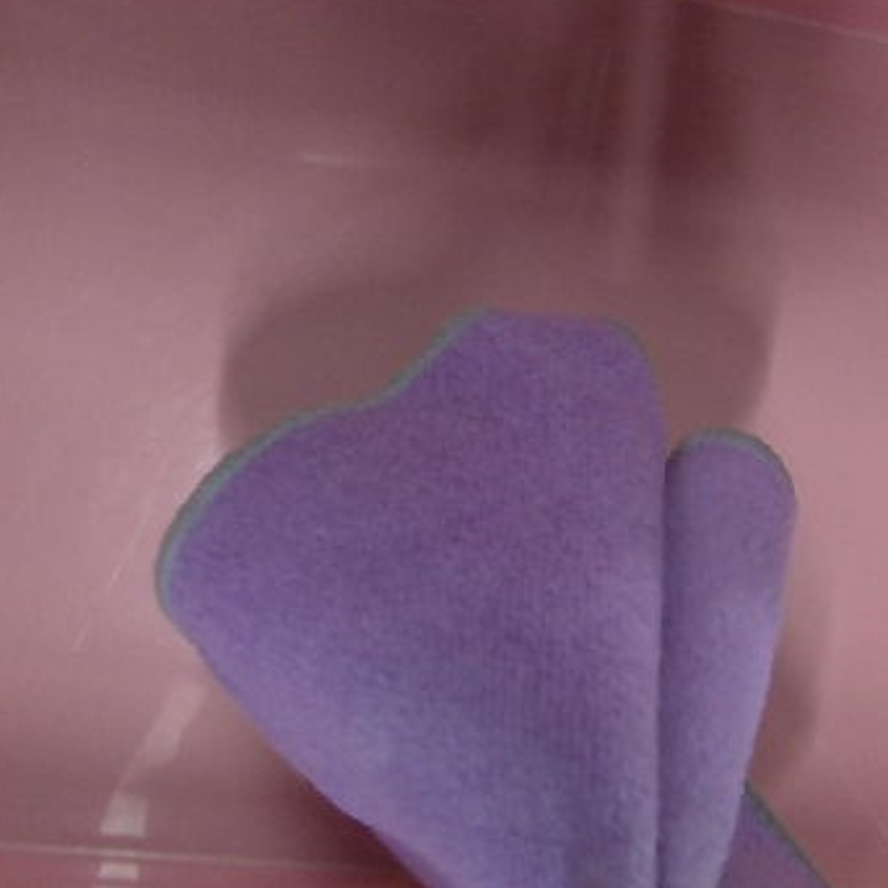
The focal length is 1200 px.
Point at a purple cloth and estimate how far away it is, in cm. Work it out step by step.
Pixel: (497, 614)
Endpoints: (409, 863), (786, 480)
Size in the image = √((786 - 409)² + (863 - 480)²) = 537 px
Physical size ≈ 8.8 cm
Depth = focal length · physical size / size in the image = 1200 · 8.8 / 537 = 19.7 cm
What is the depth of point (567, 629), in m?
0.18
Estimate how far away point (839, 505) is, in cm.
29.5
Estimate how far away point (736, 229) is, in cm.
27.6
